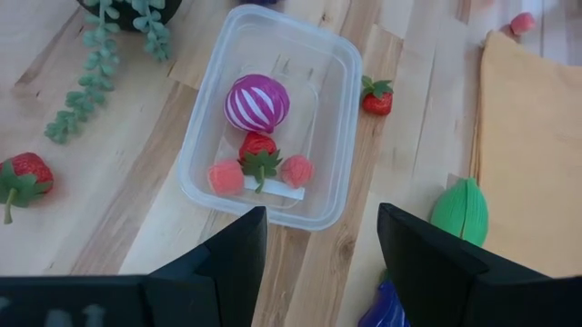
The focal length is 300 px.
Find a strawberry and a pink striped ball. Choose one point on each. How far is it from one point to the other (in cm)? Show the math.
Strawberry: at (258, 148), depth ~ 23.3 cm
Pink striped ball: at (256, 103), depth ~ 22.4 cm
Gap across the image ~ 3.4 cm
Depth gap = 23.3 - 22.4 = 0.9 cm
Straight-line distance = sqrt(gap across the image**2 + depth gap**2) = sqrt(3.4**2 + 0.9**2) = 3.5 cm
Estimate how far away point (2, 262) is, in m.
0.195
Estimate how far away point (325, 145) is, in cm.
28.1
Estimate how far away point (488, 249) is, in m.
0.295
